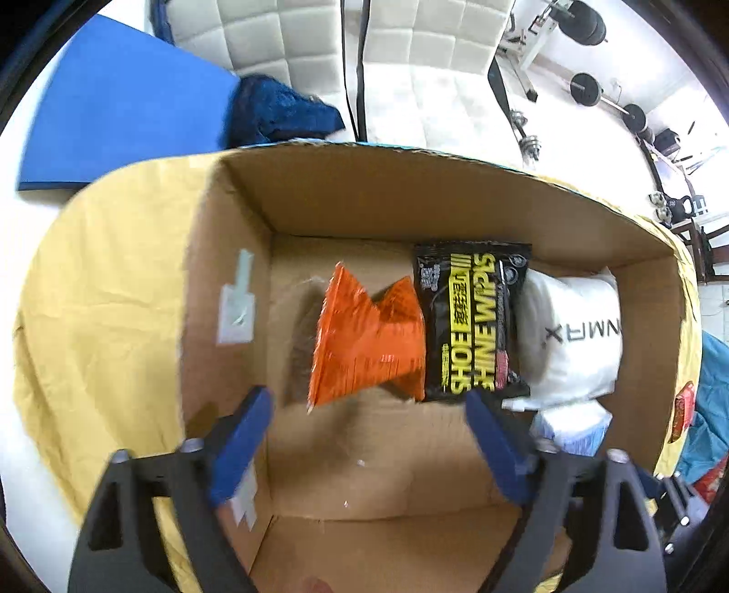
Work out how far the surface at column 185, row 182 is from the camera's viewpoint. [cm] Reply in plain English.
The range from the camera to the surface at column 185, row 182 is 19.9 cm.
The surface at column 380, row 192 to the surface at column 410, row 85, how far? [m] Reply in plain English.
The straight-line distance between the surface at column 380, row 192 and the surface at column 410, row 85 is 0.725 m.
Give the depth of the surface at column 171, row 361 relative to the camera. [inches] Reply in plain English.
From the viewpoint of this photo, the surface at column 171, row 361 is 7.4 in away.
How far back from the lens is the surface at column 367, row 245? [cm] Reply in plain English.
The estimated depth of the surface at column 367, row 245 from the camera is 20.0 cm.
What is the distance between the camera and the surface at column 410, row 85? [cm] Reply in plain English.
In camera coordinates, the surface at column 410, row 85 has a depth of 58.4 cm.
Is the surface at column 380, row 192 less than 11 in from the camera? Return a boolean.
True
